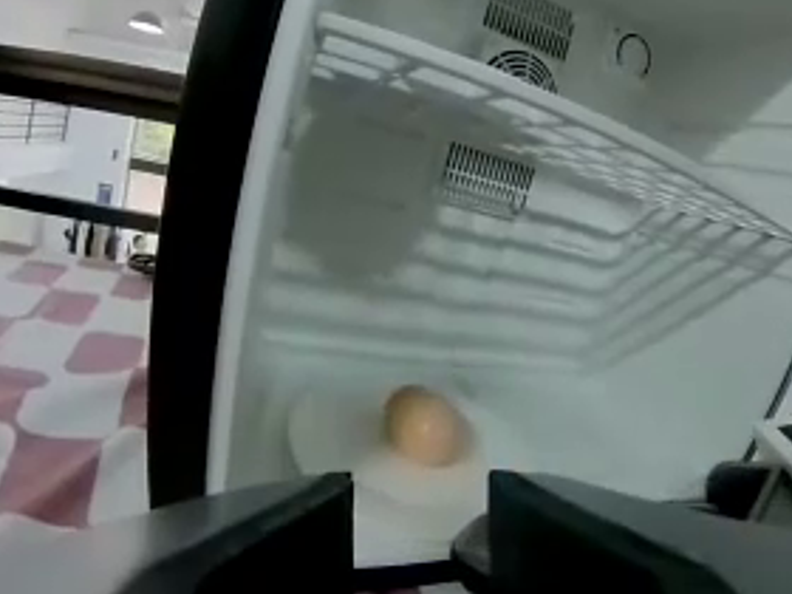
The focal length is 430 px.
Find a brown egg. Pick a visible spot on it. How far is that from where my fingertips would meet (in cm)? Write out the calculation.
Where the fingertips would meet: at (451, 469), depth ≈ 11.0 cm
Brown egg: at (428, 431), depth ≈ 23.1 cm
Ahead = object depth - fingertip depth = 23.1 - 11.0 = 12.1 cm
Right of the fingertips ≈ -0.4 cm
Down from the fingertips ≈ 3.5 cm
Total distance = √(ahead² + right² + down²) = √(12.1² + (-0.4)² + 3.5²) = 12.6 cm
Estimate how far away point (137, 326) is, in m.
0.396
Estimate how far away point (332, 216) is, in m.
0.327
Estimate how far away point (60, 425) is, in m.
0.236
